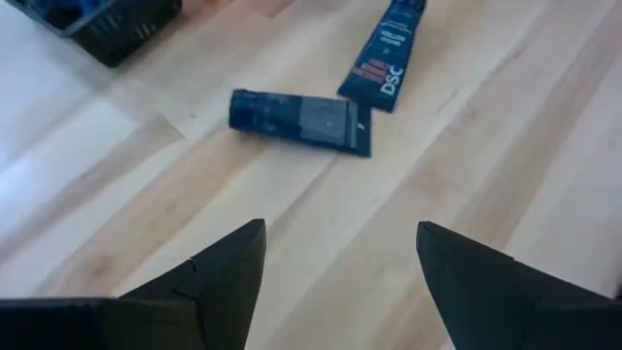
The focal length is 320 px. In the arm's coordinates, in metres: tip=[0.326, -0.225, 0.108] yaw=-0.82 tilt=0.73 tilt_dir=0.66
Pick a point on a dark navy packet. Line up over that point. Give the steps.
Dark navy packet: pixel (327, 122)
Going straight down, the gripper lands at: (319, 263)
Error right in the picture: about 0.005 m
Error up in the picture: about 0.094 m
Picture right, in the arm's axes = (cos(yaw), sin(yaw)) = (cos(-0.82), sin(-0.82)) = (0.682, -0.731)
Picture up, in the arm's axes = (-sin(yaw), cos(yaw)) = (0.731, 0.682)
Move = error right * picture right + error up * picture up = 0.005 * (0.682, -0.731) + 0.094 * (0.731, 0.682) = (0.072, 0.060) m
Target = tip + move = (0.326, -0.225) + (0.072, 0.060) = (0.398, -0.165) m
Distance to move = sqrt(0.072^2 + 0.060^2) = 0.094 m
Lined up before the move (within 0.02 m)? 0.094 >= 0.02, so no
